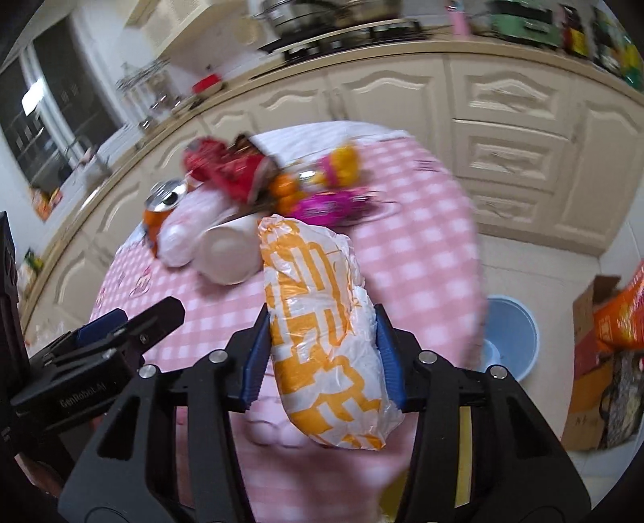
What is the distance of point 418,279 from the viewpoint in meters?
0.154

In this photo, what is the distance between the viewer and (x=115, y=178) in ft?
2.607

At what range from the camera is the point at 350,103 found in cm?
75.2

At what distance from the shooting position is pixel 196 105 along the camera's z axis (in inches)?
49.10

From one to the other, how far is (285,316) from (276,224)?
0.145 ft

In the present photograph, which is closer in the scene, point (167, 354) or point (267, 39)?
point (167, 354)

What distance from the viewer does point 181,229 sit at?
177 millimetres

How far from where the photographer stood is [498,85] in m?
0.453

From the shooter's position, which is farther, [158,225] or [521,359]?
[521,359]

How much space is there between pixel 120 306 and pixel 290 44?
3.434ft

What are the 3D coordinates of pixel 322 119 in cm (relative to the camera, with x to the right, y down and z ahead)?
(-0.5, -48.7, 85.6)

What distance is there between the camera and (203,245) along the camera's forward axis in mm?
181

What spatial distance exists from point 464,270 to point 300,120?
94.0 centimetres

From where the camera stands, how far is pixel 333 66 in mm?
656

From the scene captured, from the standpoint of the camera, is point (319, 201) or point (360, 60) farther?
point (360, 60)

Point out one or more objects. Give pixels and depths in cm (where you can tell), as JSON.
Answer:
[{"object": "cup", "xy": [226, 253], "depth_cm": 19.1}, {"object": "cardboard box", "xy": [592, 362]}, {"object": "table", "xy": [402, 250], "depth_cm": 17.3}]

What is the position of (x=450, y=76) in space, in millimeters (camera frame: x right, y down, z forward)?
(361, -490, 518)

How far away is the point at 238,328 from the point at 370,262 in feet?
0.365
